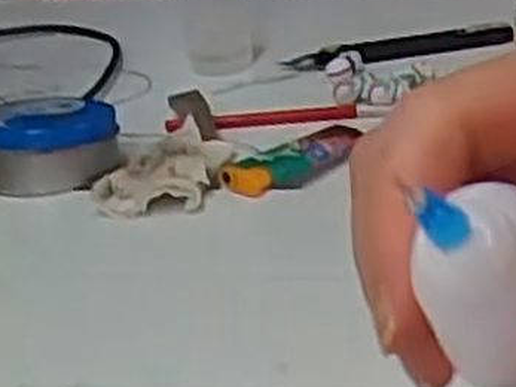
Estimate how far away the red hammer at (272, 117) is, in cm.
55.5
